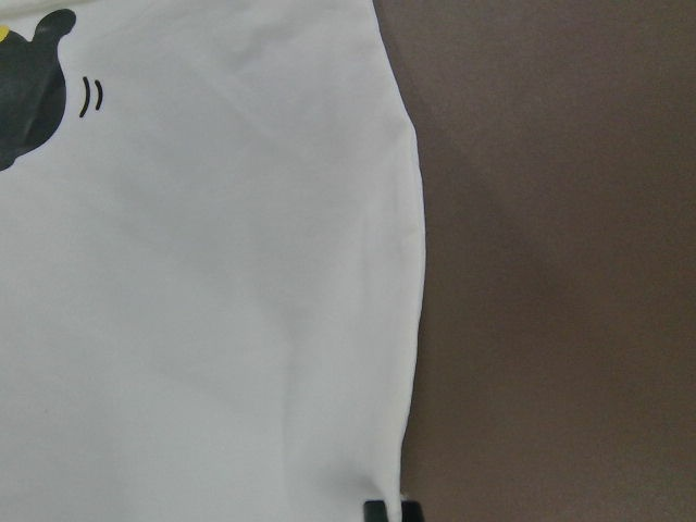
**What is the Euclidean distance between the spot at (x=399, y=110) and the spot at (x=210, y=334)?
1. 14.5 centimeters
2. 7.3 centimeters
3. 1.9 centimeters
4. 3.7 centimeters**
1.

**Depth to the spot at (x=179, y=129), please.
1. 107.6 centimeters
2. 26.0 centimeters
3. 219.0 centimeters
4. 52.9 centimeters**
2.

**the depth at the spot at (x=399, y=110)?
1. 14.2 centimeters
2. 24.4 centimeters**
2.

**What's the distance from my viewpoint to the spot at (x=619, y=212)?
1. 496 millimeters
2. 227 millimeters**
2.

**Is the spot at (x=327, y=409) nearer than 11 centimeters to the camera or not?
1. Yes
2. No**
2.

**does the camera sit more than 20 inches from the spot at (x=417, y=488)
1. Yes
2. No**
2.

